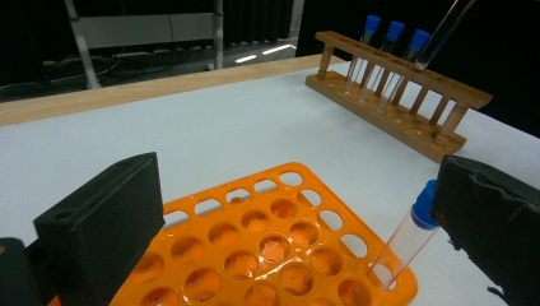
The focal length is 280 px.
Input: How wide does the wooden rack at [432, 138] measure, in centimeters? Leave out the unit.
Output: 8.6
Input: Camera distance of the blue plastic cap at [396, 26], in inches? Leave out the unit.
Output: 13.4
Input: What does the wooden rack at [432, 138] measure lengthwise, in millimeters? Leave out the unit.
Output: 217
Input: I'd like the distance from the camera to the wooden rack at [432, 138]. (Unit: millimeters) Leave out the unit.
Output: 353
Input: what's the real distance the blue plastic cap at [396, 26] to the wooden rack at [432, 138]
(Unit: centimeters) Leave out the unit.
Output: 14.8
